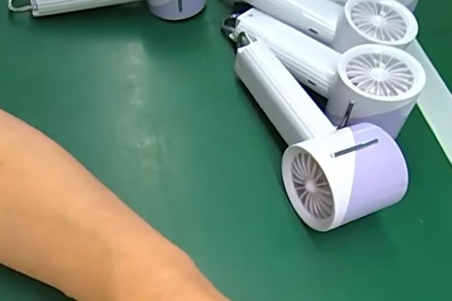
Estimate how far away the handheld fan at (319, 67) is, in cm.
38.8
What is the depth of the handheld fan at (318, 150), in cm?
35.3
